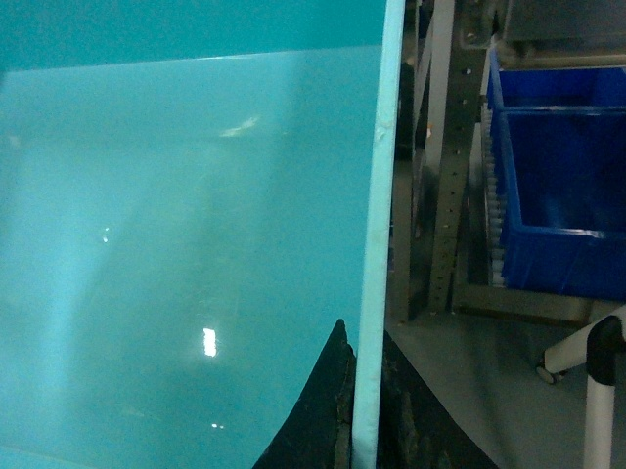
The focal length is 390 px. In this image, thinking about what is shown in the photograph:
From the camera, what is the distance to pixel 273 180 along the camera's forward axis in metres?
0.19

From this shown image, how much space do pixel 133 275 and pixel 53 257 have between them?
2.03 inches

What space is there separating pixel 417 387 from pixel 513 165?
75.3 cm

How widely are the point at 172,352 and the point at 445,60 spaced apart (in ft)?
1.71

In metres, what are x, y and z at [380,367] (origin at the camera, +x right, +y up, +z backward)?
(0.011, -0.024, -0.074)

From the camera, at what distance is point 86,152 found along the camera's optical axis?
221 millimetres

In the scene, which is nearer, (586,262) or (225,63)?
(225,63)

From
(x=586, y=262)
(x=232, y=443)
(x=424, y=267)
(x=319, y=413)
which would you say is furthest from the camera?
(x=424, y=267)

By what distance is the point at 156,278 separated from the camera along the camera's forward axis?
0.647 feet

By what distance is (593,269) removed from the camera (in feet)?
2.27

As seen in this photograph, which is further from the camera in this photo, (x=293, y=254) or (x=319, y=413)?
(x=293, y=254)

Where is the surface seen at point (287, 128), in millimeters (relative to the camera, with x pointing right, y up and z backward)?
(-17, 57, -196)

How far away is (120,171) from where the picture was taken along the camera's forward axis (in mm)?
214

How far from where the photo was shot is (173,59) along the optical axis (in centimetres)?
21.5

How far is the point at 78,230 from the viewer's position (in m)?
0.21

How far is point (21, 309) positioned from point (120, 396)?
0.08 meters

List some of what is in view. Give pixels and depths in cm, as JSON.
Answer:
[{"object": "perforated steel post", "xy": [460, 148], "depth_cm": 68.4}, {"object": "caster", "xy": [547, 374], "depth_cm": 92.6}]

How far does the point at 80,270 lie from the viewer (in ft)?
0.68
